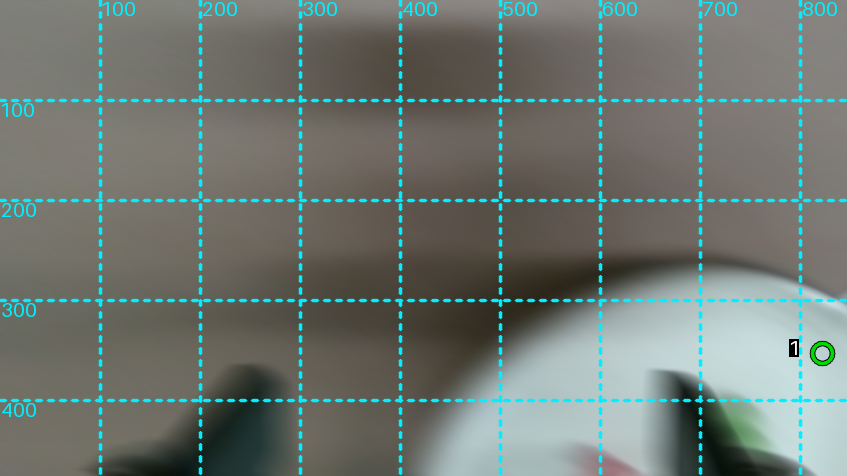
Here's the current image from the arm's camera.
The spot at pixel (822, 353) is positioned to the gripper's right.
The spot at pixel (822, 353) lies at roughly 10 inches from the camera.
